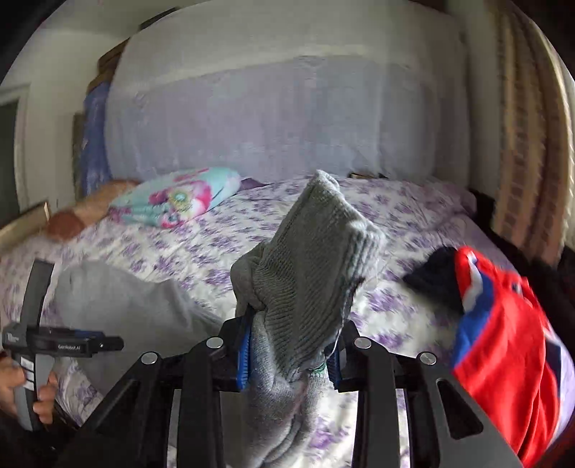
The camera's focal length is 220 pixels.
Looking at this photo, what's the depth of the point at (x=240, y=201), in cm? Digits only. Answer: 85.2
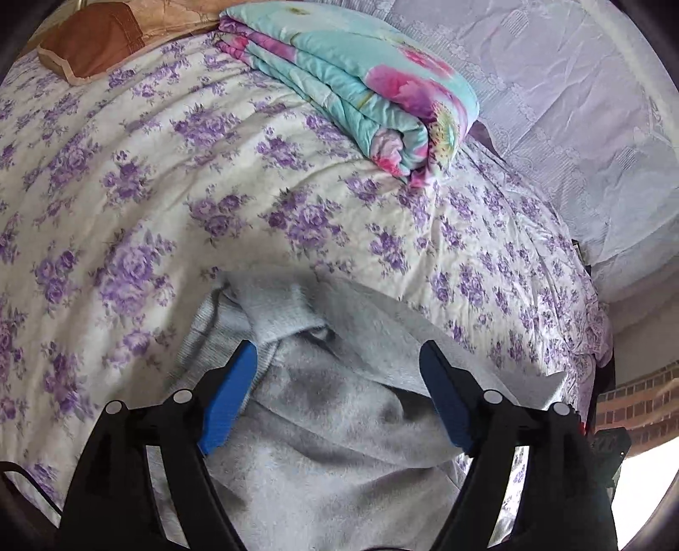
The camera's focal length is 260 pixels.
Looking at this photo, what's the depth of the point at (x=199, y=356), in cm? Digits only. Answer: 15.0
